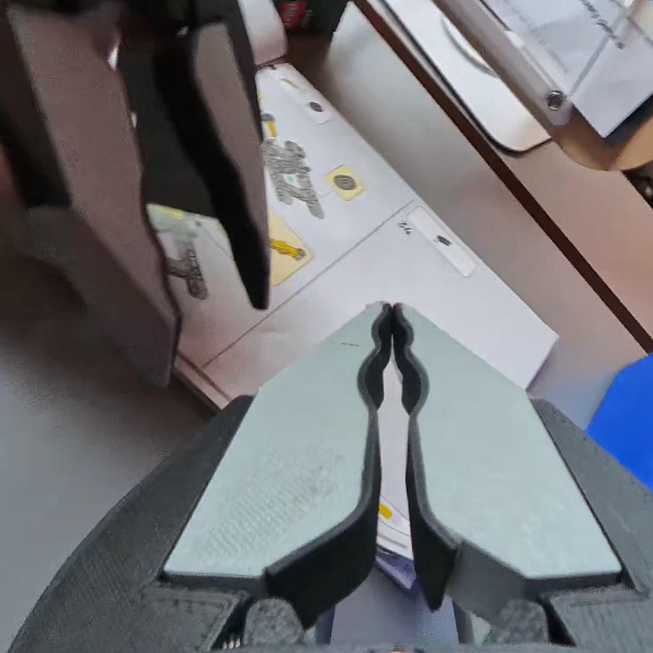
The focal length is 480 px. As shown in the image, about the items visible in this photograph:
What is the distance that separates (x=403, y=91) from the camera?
37.0 centimetres

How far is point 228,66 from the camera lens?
0.177m

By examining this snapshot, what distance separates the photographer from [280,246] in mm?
264

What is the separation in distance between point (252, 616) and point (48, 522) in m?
0.155

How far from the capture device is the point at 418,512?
0.072m

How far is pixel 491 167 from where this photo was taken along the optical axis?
0.376 metres

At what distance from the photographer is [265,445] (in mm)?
85

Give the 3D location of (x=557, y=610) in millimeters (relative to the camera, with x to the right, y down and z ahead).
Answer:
(29, 36, 55)

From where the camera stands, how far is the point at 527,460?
77 mm

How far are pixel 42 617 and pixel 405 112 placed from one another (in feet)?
1.207

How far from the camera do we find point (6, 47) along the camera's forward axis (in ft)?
0.385

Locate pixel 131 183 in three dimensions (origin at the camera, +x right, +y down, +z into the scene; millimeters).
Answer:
(-51, -39, 144)

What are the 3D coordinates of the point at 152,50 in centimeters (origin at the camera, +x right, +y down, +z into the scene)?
(-5.3, -8.8, 17.0)

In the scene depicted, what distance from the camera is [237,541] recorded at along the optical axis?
69 mm
